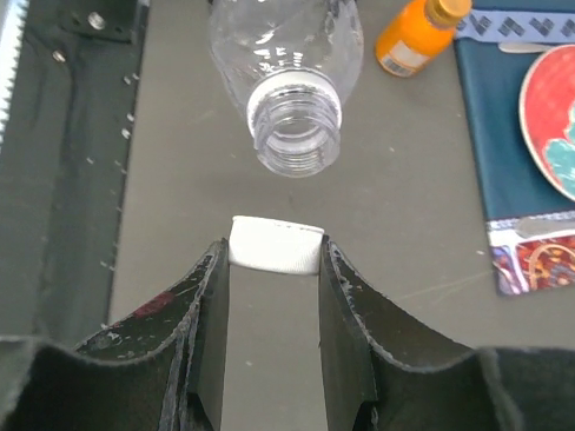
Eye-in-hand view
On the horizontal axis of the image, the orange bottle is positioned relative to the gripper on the right.
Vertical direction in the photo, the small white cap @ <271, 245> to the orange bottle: up.
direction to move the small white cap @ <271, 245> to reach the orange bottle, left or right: right
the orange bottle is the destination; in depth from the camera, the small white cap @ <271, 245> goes farther
